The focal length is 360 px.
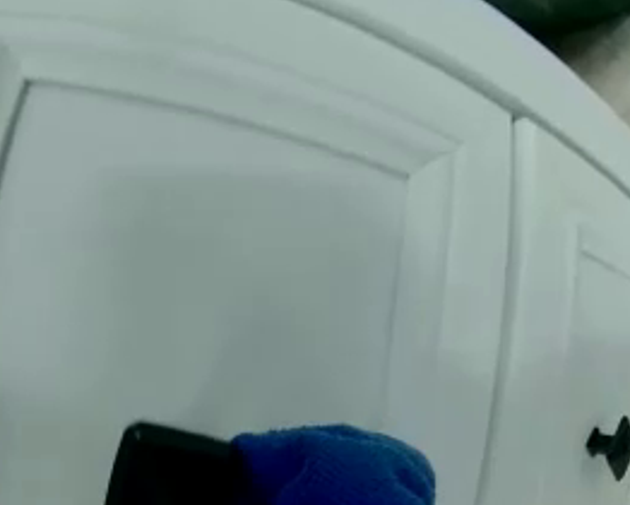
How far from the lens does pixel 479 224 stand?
13.2cm

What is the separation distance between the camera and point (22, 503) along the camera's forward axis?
7.1 centimetres

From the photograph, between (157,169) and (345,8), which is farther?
(345,8)

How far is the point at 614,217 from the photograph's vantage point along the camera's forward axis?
0.173 metres

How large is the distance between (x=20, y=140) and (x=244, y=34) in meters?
0.070

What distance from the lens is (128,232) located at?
0.313ft

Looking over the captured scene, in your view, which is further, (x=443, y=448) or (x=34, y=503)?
(x=443, y=448)

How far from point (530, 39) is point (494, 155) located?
0.082m

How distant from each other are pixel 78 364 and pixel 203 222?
5.2 centimetres

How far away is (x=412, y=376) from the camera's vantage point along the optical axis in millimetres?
117

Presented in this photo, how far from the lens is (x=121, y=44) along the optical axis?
0.313 ft

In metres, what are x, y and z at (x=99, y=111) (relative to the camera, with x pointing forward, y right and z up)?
(0.095, -0.059, 0.041)

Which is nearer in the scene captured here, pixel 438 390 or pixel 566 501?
pixel 438 390

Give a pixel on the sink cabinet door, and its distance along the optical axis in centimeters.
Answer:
(159, 212), 9.9 centimeters

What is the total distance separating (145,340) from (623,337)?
9.79 inches

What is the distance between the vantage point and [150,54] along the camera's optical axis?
0.322 feet

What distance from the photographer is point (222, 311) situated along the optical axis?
0.101 meters

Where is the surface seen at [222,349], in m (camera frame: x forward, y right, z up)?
(0.099, -0.027, -0.027)
